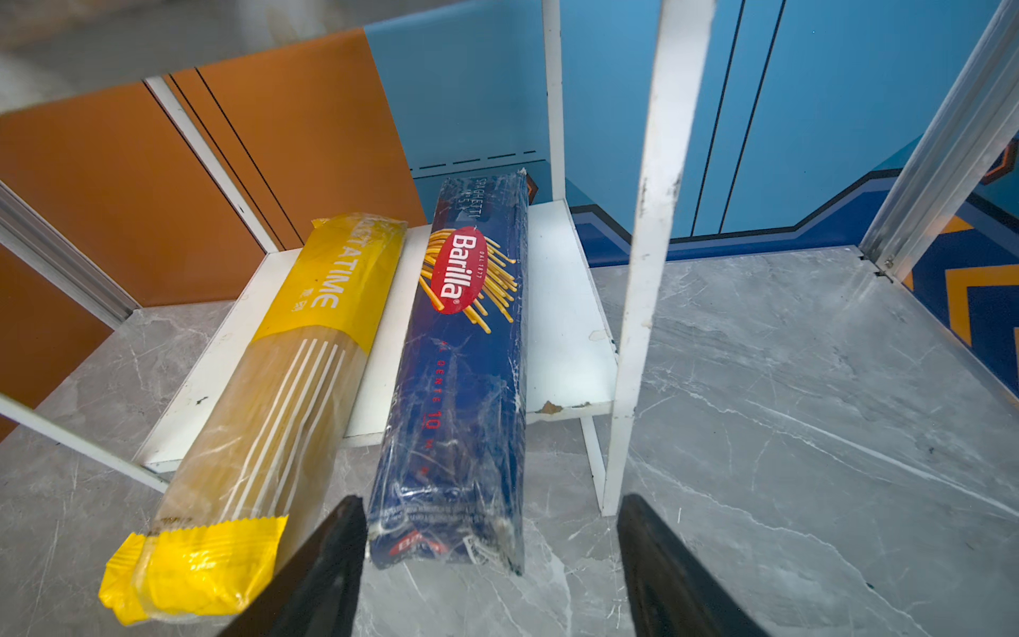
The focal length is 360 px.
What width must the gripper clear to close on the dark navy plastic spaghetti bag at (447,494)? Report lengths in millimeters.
I'd estimate 57mm.
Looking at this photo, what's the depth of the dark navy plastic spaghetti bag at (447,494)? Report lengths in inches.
About 5.0in.
